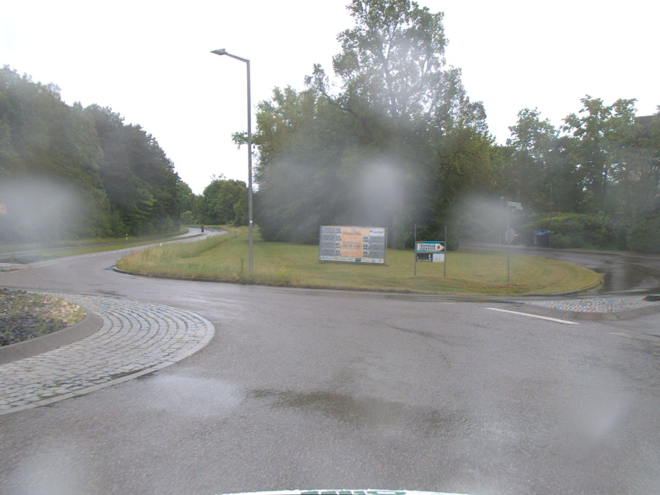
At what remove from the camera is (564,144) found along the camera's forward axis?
76.7 meters

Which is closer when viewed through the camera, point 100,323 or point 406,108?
point 100,323

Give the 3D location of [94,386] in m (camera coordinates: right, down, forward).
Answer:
(-2.43, 1.37, 6.85)

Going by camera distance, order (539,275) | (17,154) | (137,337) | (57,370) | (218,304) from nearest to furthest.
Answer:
1. (57,370)
2. (137,337)
3. (218,304)
4. (539,275)
5. (17,154)

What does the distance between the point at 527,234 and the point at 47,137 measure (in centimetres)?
5488

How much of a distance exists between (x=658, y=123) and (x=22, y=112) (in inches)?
2544

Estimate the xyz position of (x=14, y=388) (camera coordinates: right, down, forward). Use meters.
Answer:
(-3.22, 1.37, 6.74)

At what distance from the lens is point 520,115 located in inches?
3060

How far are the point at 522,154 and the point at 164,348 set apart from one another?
71978mm

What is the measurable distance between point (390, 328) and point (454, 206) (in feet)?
166

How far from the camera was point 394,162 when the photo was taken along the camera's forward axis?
2178 inches

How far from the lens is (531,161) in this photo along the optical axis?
75.6m

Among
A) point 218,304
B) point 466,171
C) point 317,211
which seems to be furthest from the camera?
point 317,211

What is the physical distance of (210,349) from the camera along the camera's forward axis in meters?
9.37

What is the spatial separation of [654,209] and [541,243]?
35.5ft

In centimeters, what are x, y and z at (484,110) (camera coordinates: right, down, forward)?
(1417, -1195, 6117)

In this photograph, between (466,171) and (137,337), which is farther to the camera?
(466,171)

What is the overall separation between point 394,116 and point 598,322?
1806 inches

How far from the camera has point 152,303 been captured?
53.0 feet

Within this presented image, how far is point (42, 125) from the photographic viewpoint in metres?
78.6

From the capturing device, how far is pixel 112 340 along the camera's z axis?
10.1 meters

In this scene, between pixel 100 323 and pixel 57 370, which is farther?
pixel 100 323

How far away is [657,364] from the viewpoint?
30.3 ft
